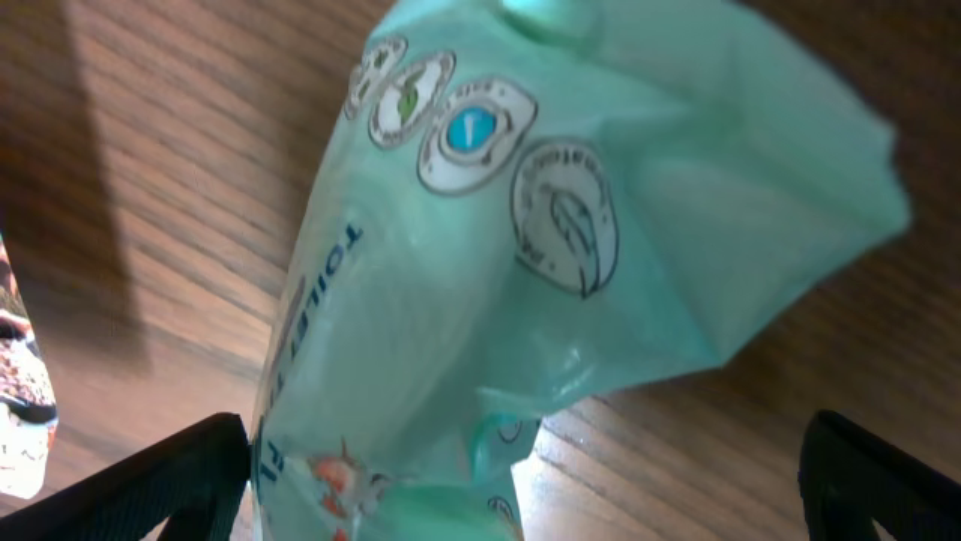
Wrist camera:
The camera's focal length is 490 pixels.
L/R offset to the small teal packet from the tips?
For the small teal packet: 0.002 meters to the left.
Is the small teal packet higher or lower than the gripper's aim point in the wrist camera, and by what distance?
You need 0.043 meters up.
